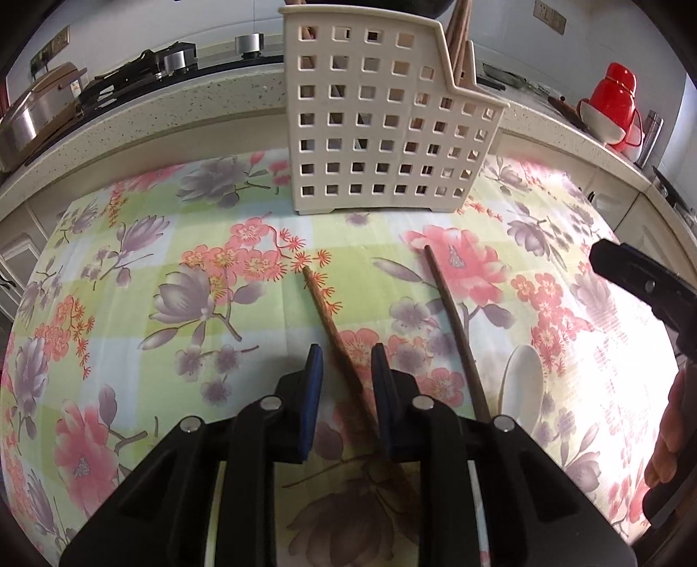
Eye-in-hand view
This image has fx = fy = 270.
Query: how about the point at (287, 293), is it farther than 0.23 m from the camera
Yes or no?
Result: No.
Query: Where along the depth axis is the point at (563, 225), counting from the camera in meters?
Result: About 0.235 m from the camera.
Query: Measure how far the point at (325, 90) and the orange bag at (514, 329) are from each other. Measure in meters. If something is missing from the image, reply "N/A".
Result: N/A
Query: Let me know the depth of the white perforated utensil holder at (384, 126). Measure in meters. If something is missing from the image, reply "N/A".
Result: Looks like 0.142 m.
